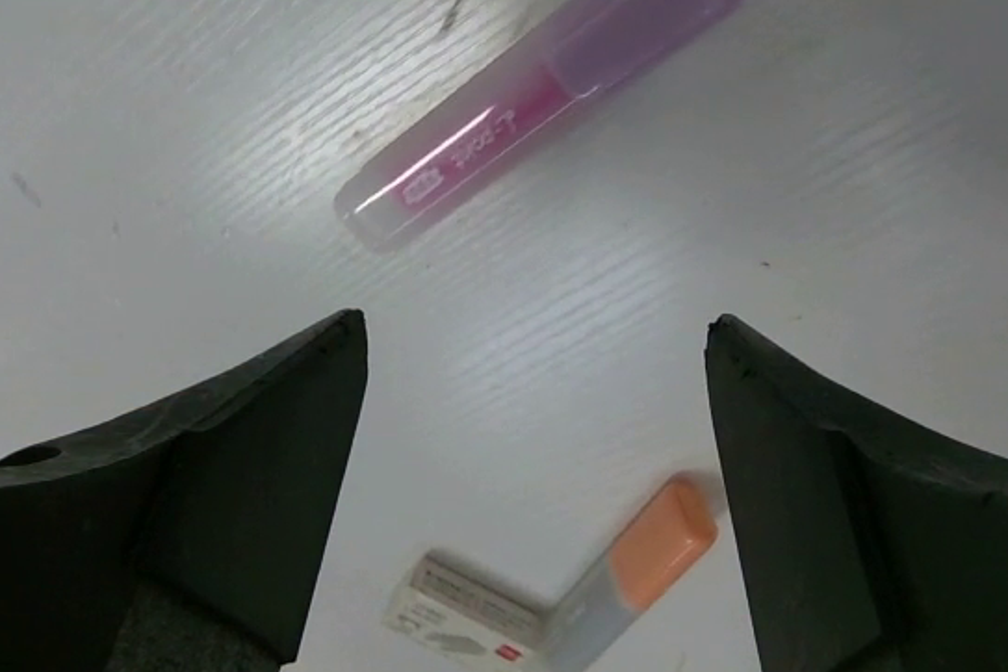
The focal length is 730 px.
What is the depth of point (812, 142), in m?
0.183
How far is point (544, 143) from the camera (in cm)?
19.2
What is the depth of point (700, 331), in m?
0.214
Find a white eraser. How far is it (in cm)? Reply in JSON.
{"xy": [444, 609], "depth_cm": 26.7}
